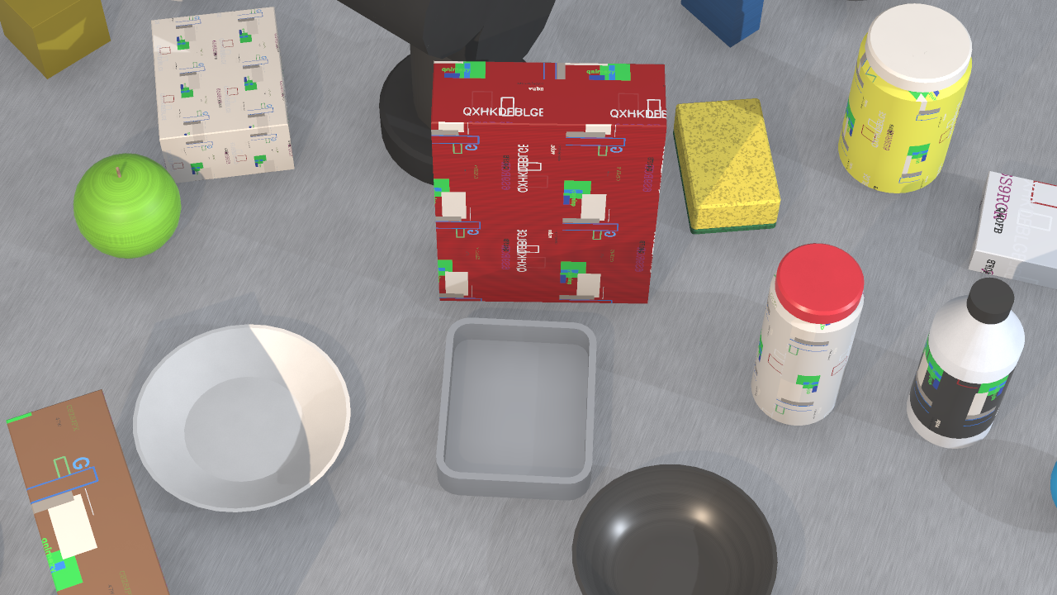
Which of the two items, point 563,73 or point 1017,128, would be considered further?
point 1017,128

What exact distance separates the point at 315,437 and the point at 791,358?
1.153 feet

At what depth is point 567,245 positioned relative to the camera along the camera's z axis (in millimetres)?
1467

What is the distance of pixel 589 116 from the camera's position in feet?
4.435

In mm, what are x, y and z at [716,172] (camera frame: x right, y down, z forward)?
(147, -98, 1556)

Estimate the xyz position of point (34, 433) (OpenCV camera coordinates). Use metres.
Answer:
(-0.307, 0.084, 1.231)

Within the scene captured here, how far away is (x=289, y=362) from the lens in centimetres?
148.3

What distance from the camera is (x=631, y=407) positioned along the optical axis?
147.9 cm

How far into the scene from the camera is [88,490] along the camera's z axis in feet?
3.968

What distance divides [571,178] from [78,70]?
19.34 inches

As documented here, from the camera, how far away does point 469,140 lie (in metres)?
1.364

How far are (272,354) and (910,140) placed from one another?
20.28 inches

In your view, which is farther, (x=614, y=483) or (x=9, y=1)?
(x=9, y=1)

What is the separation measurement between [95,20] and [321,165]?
23.1 centimetres

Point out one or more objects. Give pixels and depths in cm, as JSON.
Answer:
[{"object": "tray", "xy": [517, 409], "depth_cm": 147.4}, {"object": "plate", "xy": [241, 418], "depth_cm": 146.6}]

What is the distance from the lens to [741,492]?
140.1 cm

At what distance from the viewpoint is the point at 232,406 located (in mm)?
1472
